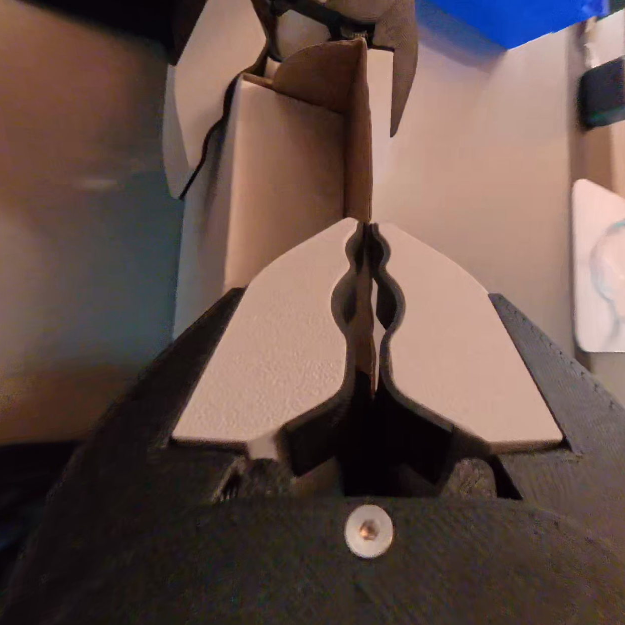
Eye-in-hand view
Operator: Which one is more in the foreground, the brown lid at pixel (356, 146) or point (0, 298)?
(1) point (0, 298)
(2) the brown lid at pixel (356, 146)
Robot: 2
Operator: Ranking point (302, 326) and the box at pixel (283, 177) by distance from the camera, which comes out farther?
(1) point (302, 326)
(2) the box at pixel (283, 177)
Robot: 2
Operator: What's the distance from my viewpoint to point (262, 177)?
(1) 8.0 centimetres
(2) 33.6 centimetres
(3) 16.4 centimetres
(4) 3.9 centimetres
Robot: 3
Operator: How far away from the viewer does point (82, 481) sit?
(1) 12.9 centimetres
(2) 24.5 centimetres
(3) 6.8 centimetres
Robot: 3
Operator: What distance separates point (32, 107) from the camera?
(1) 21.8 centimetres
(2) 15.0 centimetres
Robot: 1
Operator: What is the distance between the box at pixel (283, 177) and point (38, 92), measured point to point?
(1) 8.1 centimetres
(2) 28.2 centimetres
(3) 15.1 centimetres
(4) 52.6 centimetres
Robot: 3
